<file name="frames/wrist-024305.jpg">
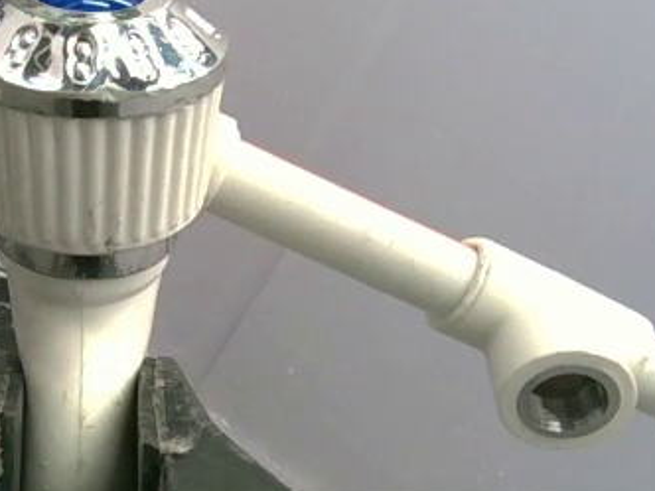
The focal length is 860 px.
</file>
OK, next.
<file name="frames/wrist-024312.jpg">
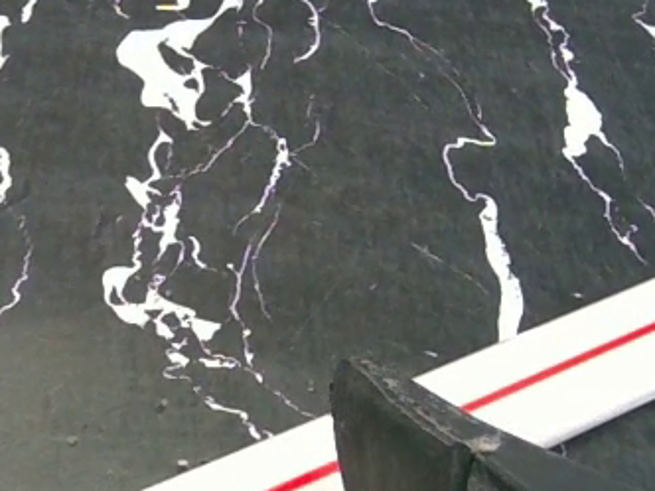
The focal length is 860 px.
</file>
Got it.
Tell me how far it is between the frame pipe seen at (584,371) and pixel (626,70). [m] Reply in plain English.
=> 0.125 m or so.
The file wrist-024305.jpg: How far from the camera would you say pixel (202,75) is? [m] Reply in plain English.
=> Maybe 0.105 m.
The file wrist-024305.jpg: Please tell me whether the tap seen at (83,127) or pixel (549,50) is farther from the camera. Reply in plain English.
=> It would be pixel (549,50).
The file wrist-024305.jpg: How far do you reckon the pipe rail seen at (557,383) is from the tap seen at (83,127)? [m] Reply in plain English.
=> Straight line: 0.209 m.
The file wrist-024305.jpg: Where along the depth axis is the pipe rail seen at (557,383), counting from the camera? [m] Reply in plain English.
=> It's roughly 0.276 m from the lens.
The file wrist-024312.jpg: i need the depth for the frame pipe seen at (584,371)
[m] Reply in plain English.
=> 0.208 m or so.
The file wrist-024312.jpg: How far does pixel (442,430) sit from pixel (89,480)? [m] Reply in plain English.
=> My estimate is 0.099 m.
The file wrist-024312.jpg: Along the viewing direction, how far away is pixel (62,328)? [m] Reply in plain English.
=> Around 0.196 m.
